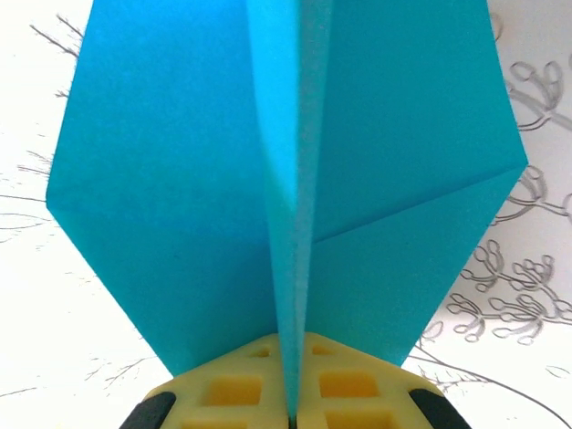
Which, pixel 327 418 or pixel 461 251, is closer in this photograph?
pixel 327 418

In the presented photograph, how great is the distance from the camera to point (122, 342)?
120 mm

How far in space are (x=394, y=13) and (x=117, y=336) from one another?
0.405 feet

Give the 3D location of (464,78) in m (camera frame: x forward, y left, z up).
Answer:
(0.075, -0.038, 0.029)

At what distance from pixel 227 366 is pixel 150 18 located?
69 millimetres

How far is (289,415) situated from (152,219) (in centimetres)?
4.1

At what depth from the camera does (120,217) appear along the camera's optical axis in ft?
0.209

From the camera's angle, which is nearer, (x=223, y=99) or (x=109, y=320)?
(x=223, y=99)

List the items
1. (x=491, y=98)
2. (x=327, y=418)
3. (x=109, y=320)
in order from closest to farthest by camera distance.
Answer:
(x=327, y=418), (x=491, y=98), (x=109, y=320)

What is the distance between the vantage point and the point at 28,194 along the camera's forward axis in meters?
0.110

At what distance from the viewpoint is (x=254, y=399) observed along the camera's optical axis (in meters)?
0.070

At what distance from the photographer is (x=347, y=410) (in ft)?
0.190

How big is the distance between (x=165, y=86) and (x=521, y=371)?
0.387 feet

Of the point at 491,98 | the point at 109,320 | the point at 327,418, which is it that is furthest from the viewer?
the point at 109,320

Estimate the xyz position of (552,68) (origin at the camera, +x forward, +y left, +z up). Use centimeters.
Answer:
(8.0, -6.1, 3.3)

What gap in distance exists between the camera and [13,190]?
0.111m

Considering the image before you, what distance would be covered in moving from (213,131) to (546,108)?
7.7 centimetres

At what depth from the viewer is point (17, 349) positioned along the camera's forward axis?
0.128 metres

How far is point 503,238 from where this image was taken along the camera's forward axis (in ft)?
0.301

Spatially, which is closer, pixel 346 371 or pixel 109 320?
pixel 346 371

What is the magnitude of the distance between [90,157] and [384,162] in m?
0.056

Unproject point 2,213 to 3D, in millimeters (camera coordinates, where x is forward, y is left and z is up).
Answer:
(114, 91, 0)

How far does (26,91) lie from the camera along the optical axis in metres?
0.101
